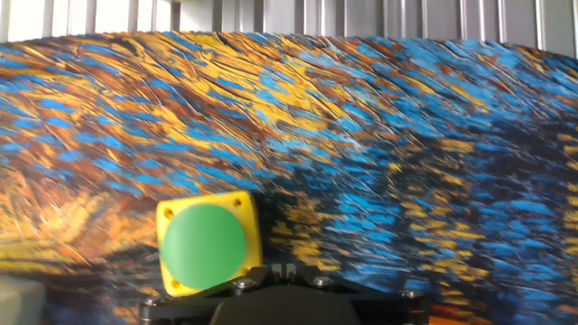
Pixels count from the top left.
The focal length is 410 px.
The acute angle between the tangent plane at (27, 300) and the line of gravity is 3°.
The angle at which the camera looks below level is 84°.
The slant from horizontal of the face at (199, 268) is 5°.
